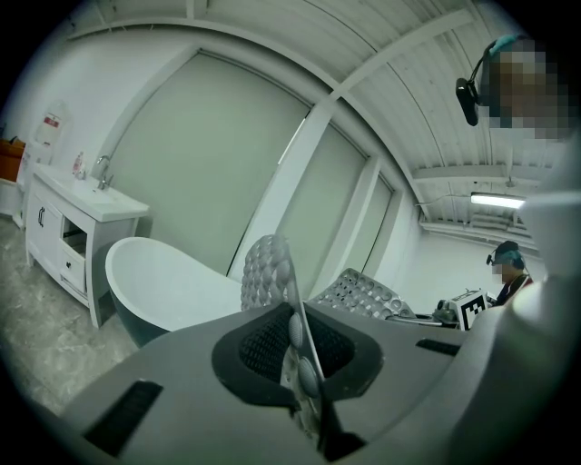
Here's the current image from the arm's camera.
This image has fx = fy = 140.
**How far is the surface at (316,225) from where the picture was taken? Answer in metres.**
1.526 m

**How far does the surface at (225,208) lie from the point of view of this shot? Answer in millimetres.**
1134 mm

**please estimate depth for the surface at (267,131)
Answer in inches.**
45.7 in

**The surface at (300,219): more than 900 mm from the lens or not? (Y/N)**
Y

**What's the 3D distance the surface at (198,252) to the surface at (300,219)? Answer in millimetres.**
1048 mm

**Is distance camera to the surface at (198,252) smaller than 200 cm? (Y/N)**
Y

